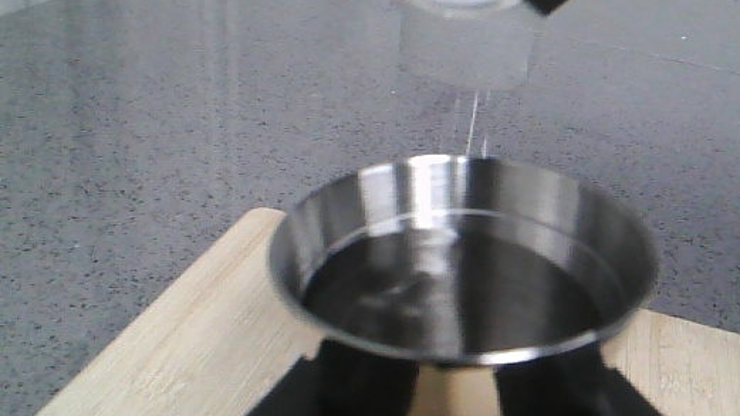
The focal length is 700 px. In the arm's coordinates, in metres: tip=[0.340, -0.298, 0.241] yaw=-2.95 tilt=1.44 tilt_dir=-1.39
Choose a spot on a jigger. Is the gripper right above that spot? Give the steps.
Jigger: pixel (462, 287)
Spot straight below the gripper: (452, 370)
Error right in the picture: about 0.000 m
Error up in the picture: about -0.002 m
Picture right, in the arm's axes = (cos(yaw), sin(yaw)) = (cos(-2.95), sin(-2.95)) = (-0.982, -0.190)
Picture up, in the arm's axes = (-sin(yaw), cos(yaw)) = (0.190, -0.982)
Move = error right * picture right + error up * picture up = 0.000 * (-0.982, -0.190) + (-0.002) * (0.190, -0.982) = (0.000, 0.002) m
New position = tip + move = (0.340, -0.298) + (0.000, 0.002) = (0.340, -0.296) m
Distance to move = sqrt(0.000^2 + 0.002^2) = 0.002 m
Lined up (within 0.02 m)? 0.002 < 0.02, so yes
